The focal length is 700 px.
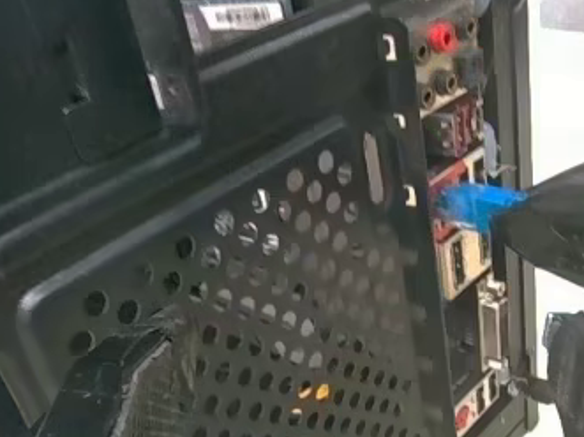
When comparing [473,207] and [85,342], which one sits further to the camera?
[473,207]

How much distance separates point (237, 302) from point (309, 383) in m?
0.037

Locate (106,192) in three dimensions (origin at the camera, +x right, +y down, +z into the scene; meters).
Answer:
(-0.032, -0.004, 0.121)

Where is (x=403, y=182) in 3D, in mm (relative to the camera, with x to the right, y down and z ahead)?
(29, -9, 183)

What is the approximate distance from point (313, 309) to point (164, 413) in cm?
7.4

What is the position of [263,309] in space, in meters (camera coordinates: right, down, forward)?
(-0.006, 0.020, 0.154)

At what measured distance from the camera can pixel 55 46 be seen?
0.111 metres

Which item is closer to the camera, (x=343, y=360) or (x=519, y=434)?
(x=343, y=360)

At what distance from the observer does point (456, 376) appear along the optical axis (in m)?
0.228

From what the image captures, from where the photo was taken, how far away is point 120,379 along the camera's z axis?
0.270 feet

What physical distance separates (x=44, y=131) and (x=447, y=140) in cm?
12.0

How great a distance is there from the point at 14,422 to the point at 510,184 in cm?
16.5

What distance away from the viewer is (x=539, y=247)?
6.70 inches

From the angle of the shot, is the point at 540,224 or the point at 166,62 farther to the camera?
the point at 540,224

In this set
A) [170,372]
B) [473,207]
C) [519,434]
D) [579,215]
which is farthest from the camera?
[519,434]

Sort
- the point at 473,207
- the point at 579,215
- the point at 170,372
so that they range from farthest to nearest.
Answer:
the point at 473,207 → the point at 579,215 → the point at 170,372

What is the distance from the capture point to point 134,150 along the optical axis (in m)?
0.124

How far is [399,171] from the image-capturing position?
0.181 m

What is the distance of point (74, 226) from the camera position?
4.65 inches

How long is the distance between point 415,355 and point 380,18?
96mm

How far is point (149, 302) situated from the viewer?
13.0cm

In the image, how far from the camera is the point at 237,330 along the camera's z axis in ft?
0.488
